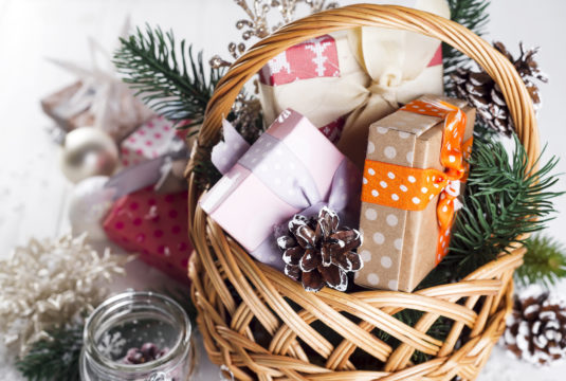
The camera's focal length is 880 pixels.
Next, the distance between the fir sprig at (x=496, y=209) and the pink gift box at (x=279, y=184).
(a) 348 mm
(b) 173 mm
(c) 85 mm
-> b
In the real world, how long is the gift box at (x=412, y=189)?
(a) 97 mm
(b) 67 mm
(c) 138 mm
(d) 198 mm
-> c
What's the minimum gripper opening that fits around the gift box at (x=412, y=189)?
(a) 134 mm
(b) 36 mm
(c) 18 mm
(d) 69 mm
-> d
Edge to edge, how wide is the pink gift box at (x=279, y=184)?
(a) 54 mm
(b) 78 mm
-> b
Could you estimate how far the pink gift box at (x=279, y=184) is from the camera?
(a) 1319 mm
(b) 640 mm
(c) 311 mm
-> b
How far would I have to move to get from the orange polka dot ribbon at (x=427, y=179) to the gift box at (x=412, y=189) in a straight line? Report lengths in millimeters.
-> 13 mm
